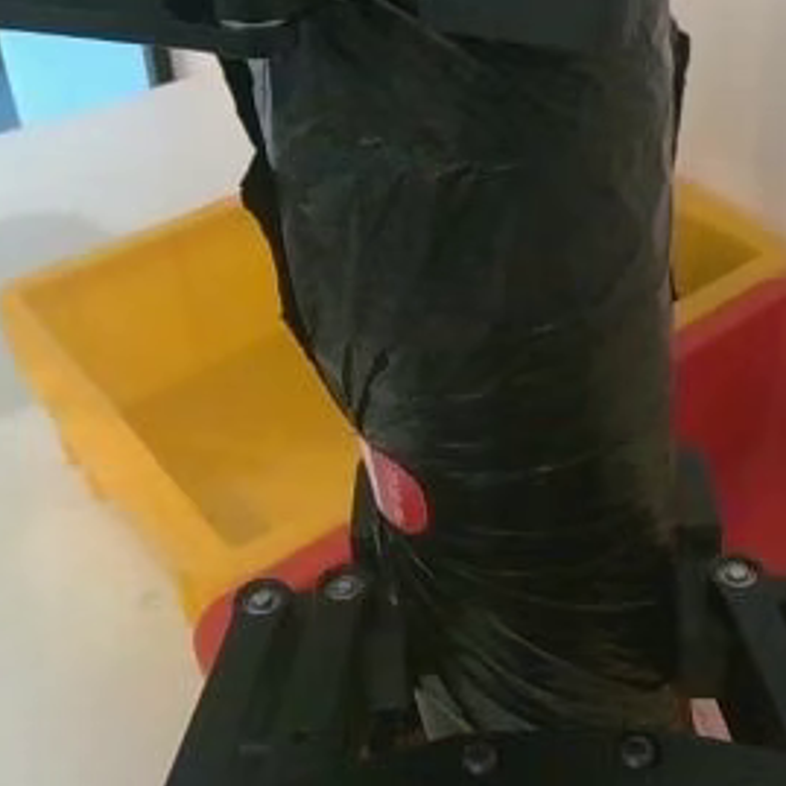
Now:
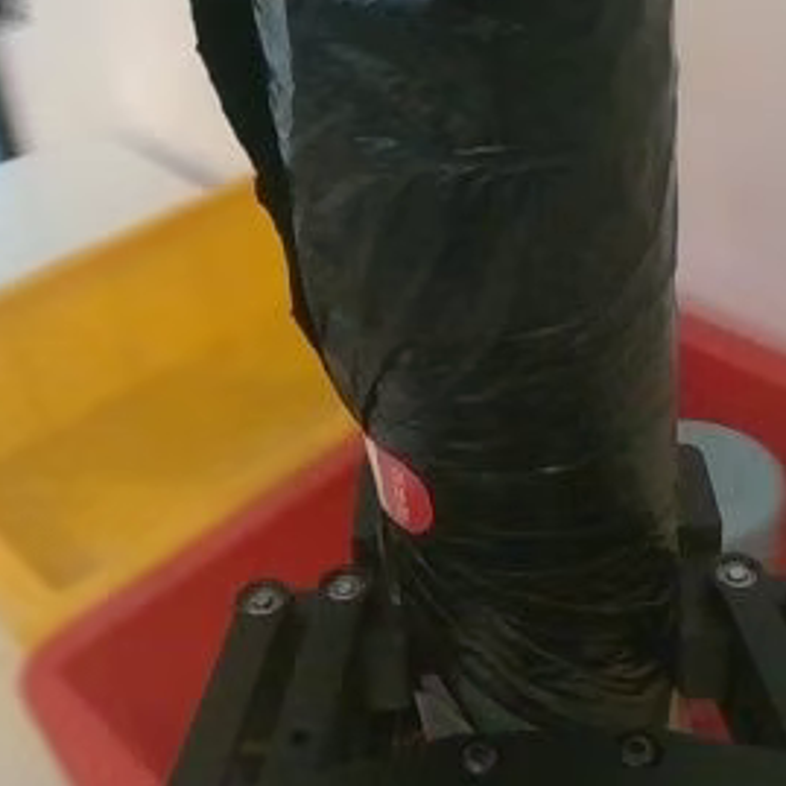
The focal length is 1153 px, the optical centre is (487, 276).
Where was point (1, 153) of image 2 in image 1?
[158, 75]
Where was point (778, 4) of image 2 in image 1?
out of view
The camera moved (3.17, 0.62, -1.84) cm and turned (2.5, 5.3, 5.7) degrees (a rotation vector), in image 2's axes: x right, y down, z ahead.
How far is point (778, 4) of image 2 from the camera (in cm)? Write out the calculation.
Match in image 1: out of view, so can't triangulate
Depth by eye ≈ 36.3 cm
